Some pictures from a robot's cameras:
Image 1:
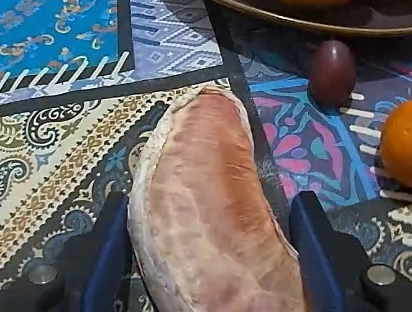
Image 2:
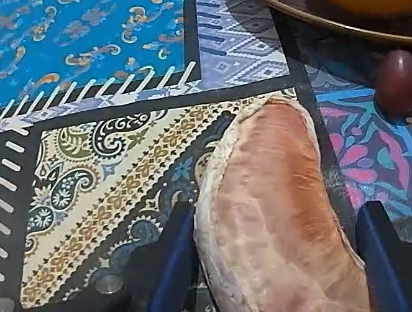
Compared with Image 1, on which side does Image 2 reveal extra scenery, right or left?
Left.

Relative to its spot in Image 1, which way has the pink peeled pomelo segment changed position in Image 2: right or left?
Right.

